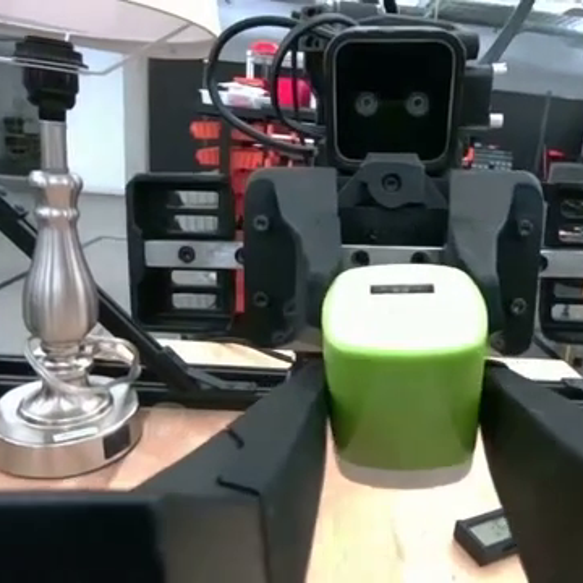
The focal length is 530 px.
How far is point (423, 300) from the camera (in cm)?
9.4
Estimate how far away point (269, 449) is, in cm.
6.8
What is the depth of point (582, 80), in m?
4.601
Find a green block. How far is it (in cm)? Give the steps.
Pixel: (404, 310)
Edges: (404, 264), (404, 470)
Size in pixels = 470 - 264 = 206 px
Actual size ≈ 3.8 cm
Depth = focal length * actual size / size in pixels = 530 * 3.8 / 206 = 9.8 cm
